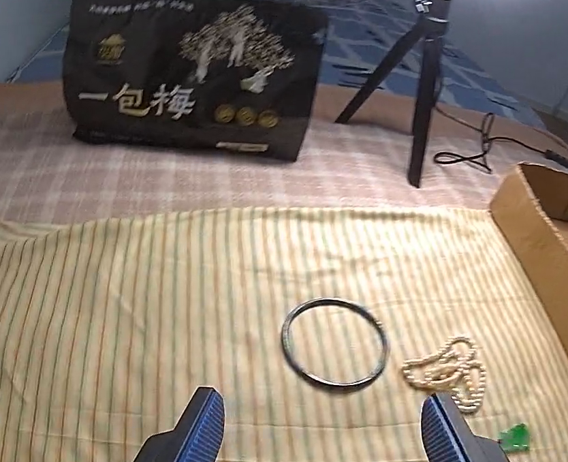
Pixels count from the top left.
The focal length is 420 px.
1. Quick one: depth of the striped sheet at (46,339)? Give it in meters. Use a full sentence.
From the lens, the striped sheet at (46,339) is about 0.222 meters away.
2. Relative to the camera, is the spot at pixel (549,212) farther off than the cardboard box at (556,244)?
Yes
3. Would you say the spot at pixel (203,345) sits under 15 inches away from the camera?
Yes
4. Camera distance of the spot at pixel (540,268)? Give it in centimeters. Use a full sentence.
The camera sees the spot at pixel (540,268) at a depth of 32.2 centimeters.
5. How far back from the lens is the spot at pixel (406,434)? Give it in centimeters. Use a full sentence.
In camera coordinates, the spot at pixel (406,434) has a depth of 22.1 centimeters.
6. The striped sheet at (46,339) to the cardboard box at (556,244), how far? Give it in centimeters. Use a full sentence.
A straight line from the striped sheet at (46,339) to the cardboard box at (556,244) would be 38.4 centimeters long.
